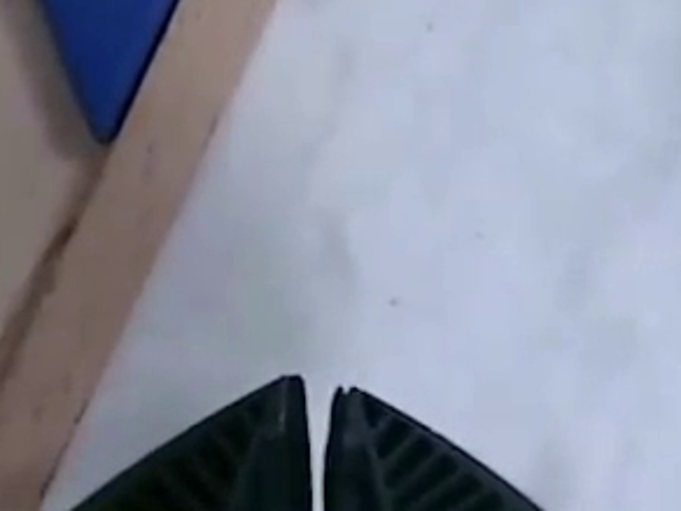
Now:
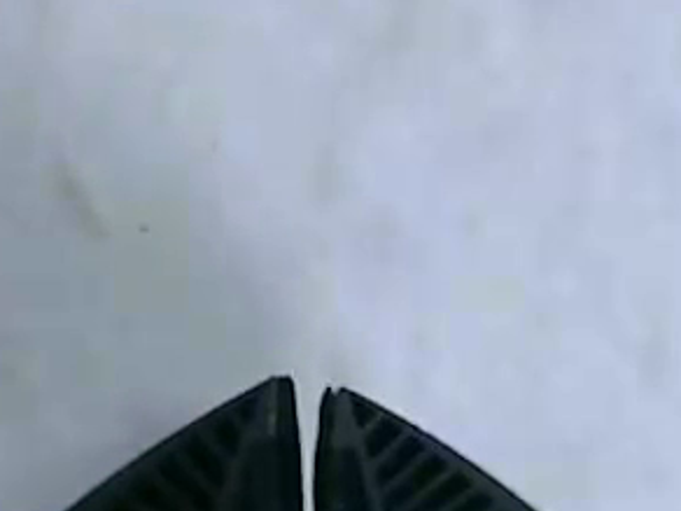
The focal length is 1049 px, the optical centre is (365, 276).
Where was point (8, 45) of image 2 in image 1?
[308, 107]
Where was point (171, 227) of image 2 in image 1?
[424, 303]
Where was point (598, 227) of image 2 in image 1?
out of view
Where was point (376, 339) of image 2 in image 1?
[595, 442]
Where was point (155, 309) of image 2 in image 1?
[394, 378]
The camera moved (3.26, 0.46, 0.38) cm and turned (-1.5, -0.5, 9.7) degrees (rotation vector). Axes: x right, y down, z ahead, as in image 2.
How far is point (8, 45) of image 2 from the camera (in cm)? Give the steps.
Match in image 1: (308, 107)
Lens distortion: small
Without the rotation = (308, 107) rotated by (1.5, 0.5, -9.7) degrees = (287, 90)
Disparity in x = 287 - 8 = 279 px
Pixels from centre = 287 - 365 = -78 px
Depth = (focal length · move right - pixels from centre · move ahead) / disparity = (1049 · 3.26 - (-78) · 0.38) / 279 = (3419.74 - (-29.64)) / 279 = 3449.38 / 279 = 12.4 cm
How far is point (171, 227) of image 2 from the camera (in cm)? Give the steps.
Match in image 1: (424, 303)
Lens distortion: small
Without the rotation = (424, 303) rotated by (1.5, 0.5, -9.7) degrees = (435, 265)
Disparity in x = 435 - 171 = 264 px
Pixels from centre = 435 - 365 = 70 px
Depth = (focal length · move right - pixels from centre · move ahead) / disparity = (1049 · 3.26 - 70 · 0.38) / 264 = (3419.74 - 26.6) / 264 = 3393.14 / 264 = 12.9 cm
